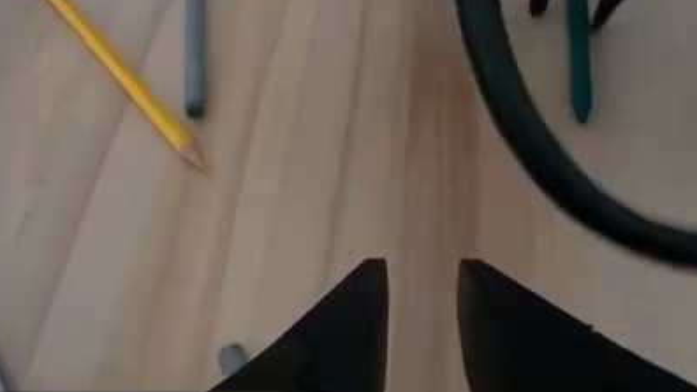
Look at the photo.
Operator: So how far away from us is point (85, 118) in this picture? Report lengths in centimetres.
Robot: Point (85, 118) sits about 23.8 cm away.
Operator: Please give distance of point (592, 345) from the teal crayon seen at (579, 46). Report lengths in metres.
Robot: 0.195 m or so.
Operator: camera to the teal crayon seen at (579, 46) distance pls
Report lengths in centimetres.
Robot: Depth: 23.3 cm.
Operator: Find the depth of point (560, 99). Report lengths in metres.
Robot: 0.221 m.
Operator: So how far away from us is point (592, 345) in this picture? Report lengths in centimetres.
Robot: 6.9 cm or so.
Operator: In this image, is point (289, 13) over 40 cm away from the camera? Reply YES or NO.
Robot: NO
